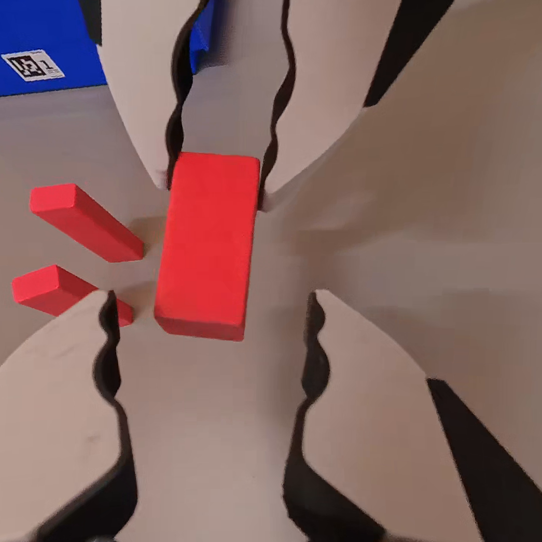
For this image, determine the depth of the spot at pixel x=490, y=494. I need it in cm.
6.8 cm
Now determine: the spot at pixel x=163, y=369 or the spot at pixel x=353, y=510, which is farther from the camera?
The spot at pixel x=163, y=369
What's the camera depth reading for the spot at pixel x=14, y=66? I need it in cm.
34.6 cm
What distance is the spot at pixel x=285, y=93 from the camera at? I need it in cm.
13.7 cm
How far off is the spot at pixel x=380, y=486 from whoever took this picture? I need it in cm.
6.7 cm
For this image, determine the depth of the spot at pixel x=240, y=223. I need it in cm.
14.5 cm
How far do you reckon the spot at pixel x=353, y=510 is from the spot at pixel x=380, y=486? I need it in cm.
0.7 cm
